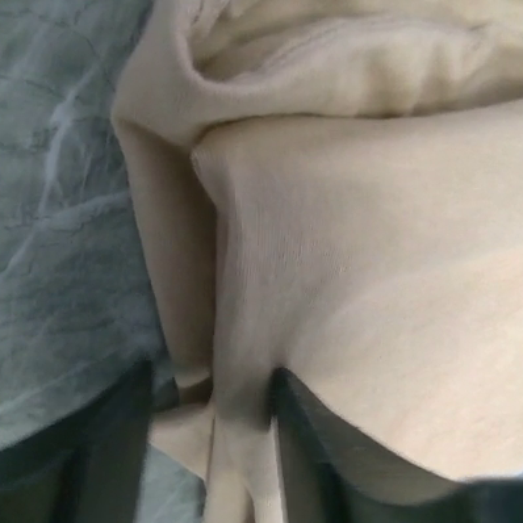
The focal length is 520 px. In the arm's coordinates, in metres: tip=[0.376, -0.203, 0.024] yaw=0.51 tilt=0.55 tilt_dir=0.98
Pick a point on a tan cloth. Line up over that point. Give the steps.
Tan cloth: pixel (394, 195)
Where the gripper would land: (212, 378)
Gap right in the image ≈ 0.038 m
Gap up in the image ≈ 0.056 m
Image right, in the arm's axes = (cos(yaw), sin(yaw)) = (cos(0.51), sin(0.51)) = (0.873, 0.488)
Image up, in the arm's axes = (-sin(yaw), cos(yaw)) = (-0.488, 0.873)
Move = gap right * image right + gap up * image up = 0.038 * (0.873, 0.488) + 0.056 * (-0.488, 0.873) = (0.006, 0.067) m
Goal = tip + move = (0.376, -0.203) + (0.006, 0.067) = (0.382, -0.136) m
Distance to move = sqrt(0.006^2 + 0.067^2) = 0.067 m
Lined up already (within 0.02 m)? 0.067 >= 0.02, so no
